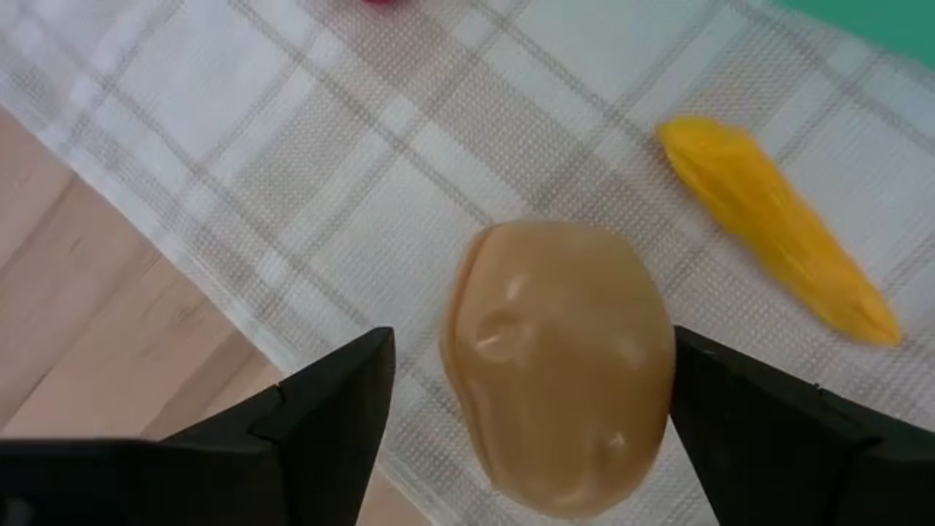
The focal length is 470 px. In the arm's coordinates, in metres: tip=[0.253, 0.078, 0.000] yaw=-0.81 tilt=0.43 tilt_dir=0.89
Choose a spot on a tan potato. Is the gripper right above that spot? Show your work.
Tan potato: at (560, 341)
Going straight down, the gripper lands at: (515, 350)
Error right in the picture ≈ 0.007 m
Error up in the picture ≈ 0.004 m
Picture right, in the arm's axes = (cos(yaw), sin(yaw)) = (cos(-0.81), sin(-0.81)) = (0.689, -0.724)
Picture up, in the arm's axes = (-sin(yaw), cos(yaw)) = (0.724, 0.689)
Move = error right × picture right + error up × picture up = 0.007 × (0.689, -0.724) + 0.004 × (0.724, 0.689) = (0.008, -0.002) m
Target = tip + move = (0.253, 0.078) + (0.008, -0.002) = (0.261, 0.076) m
Length of the move = √(0.008² + (-0.002)²) = 0.008 m
Lined up (within 0.02 m)? 0.008 < 0.02, so yes
